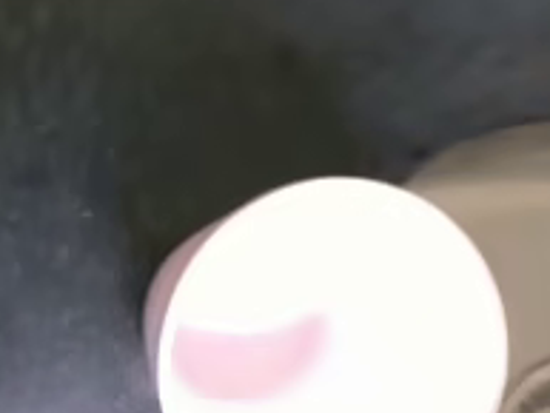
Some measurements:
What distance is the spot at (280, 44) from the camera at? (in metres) Approximately 0.268 m
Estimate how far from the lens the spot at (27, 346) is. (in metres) Approximately 0.244 m
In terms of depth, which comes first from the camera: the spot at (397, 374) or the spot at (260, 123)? The spot at (397, 374)
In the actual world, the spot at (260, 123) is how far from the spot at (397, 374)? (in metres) Approximately 0.092 m
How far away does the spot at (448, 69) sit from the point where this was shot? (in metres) Approximately 0.286 m
